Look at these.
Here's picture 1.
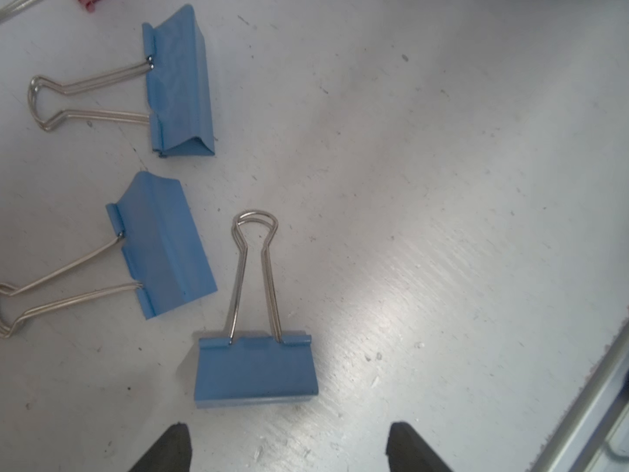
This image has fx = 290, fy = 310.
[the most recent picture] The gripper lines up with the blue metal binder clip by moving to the left.
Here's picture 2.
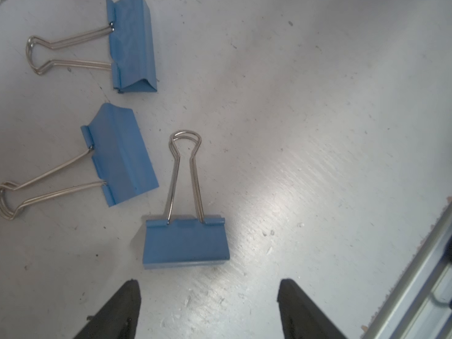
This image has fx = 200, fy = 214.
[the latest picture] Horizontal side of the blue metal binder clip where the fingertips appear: right
